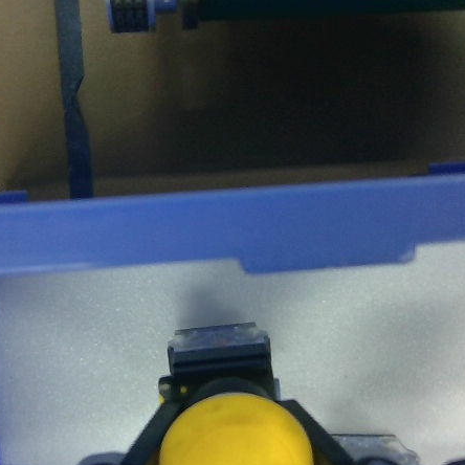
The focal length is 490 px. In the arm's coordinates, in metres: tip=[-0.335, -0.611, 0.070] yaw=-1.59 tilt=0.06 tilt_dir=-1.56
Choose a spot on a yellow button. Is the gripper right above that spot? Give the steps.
Yellow button: pixel (235, 448)
Where the gripper would land: (227, 425)
Error right in the picture ≈ -0.002 m
Error up in the picture ≈ 0.011 m, ignoring height (the point only appears below the landing spot because of the viewpoint)
Picture right, in the arm's axes = (cos(yaw), sin(yaw)) = (cos(-1.59), sin(-1.59)) = (-0.019, -1.000)
Picture up, in the arm's axes = (-sin(yaw), cos(yaw)) = (1.000, -0.019)
Move = error right * picture right + error up * picture up = -0.002 * (-0.019, -1.000) + 0.011 * (1.000, -0.019) = (0.011, 0.002) m
New position = tip + move = (-0.335, -0.611) + (0.011, 0.002) = (-0.324, -0.609) m
Distance to move = sqrt(0.011^2 + 0.002^2) = 0.011 m
Lined up (within 0.02 m)? 0.011 < 0.02, so yes
